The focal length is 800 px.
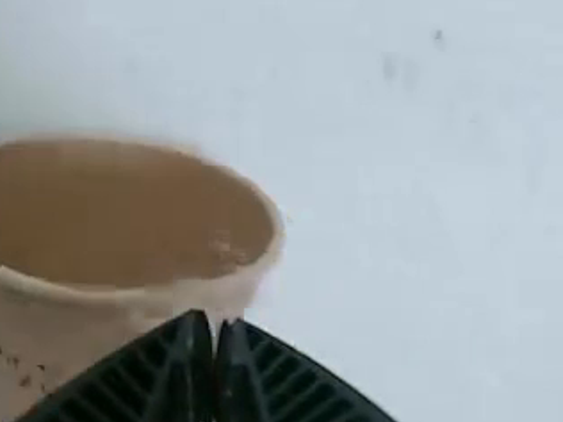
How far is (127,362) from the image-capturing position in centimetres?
11.8

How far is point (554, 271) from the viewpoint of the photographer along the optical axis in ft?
0.762

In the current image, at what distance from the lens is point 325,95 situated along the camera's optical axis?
208 mm

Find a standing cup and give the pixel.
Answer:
(43,308)

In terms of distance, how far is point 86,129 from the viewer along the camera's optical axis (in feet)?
0.662

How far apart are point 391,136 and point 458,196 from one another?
0.086 feet

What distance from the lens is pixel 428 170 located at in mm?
218

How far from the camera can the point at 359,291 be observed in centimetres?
22.5

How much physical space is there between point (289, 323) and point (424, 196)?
51 millimetres

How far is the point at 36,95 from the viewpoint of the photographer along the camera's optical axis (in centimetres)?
19.8

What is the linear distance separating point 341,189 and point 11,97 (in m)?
0.088

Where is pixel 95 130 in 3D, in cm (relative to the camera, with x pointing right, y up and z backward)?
(-4.7, 2.0, -20.2)

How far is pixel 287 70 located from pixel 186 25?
0.091 feet

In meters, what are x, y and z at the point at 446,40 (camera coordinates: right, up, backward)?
(0.042, 0.044, -0.208)

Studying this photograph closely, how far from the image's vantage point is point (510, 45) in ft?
0.694
